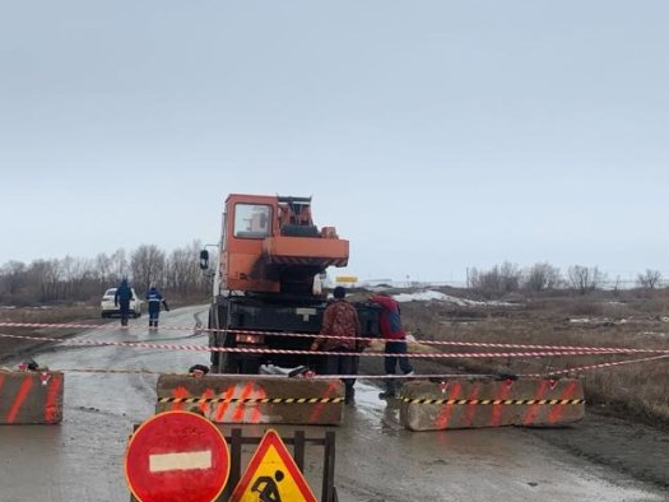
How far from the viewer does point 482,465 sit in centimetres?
1018

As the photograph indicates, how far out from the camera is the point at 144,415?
501 inches

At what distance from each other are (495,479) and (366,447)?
1.97 metres

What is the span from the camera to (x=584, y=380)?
17260mm

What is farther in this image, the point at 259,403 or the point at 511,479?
the point at 259,403

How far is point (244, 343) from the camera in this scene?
1608cm

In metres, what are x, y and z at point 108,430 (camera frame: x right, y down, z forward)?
(-2.94, 2.34, 11.48)

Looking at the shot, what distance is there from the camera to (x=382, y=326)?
15992 millimetres

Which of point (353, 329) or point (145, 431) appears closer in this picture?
point (145, 431)

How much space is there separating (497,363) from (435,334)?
1171 centimetres

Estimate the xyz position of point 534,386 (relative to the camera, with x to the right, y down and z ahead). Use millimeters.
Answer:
(2845, 1955, 13003)

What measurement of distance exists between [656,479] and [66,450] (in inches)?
256

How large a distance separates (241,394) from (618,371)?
9.80m

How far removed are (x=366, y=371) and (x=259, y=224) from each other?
4487mm

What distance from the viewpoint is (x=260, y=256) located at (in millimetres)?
17421

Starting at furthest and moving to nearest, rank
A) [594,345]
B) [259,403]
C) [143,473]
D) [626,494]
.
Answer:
1. [594,345]
2. [259,403]
3. [626,494]
4. [143,473]

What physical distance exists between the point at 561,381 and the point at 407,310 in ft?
138

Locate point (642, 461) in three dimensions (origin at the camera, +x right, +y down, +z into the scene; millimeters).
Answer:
(3617, 2495, 10720)

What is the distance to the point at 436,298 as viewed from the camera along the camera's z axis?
7645 cm

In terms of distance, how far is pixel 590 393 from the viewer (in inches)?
635

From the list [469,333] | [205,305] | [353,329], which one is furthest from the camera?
[205,305]

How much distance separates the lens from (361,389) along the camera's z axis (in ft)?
57.1
